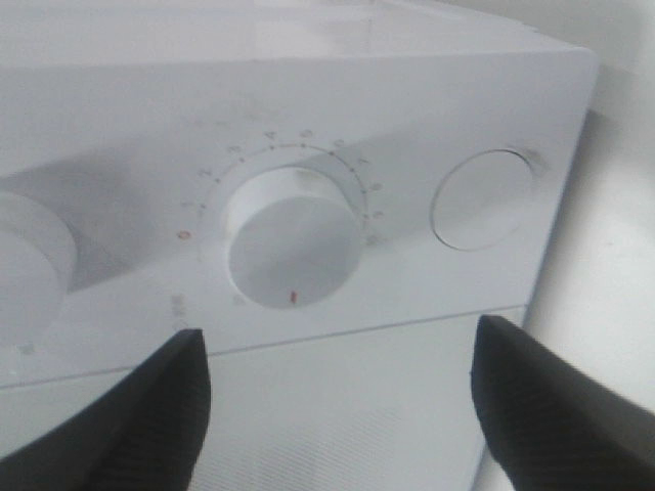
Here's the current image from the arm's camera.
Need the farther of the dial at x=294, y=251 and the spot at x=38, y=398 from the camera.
The spot at x=38, y=398

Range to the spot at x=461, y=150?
Approximately 5.9 inches

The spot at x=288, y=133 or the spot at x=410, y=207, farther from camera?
The spot at x=410, y=207

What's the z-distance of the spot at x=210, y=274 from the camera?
Approximately 5.9 inches

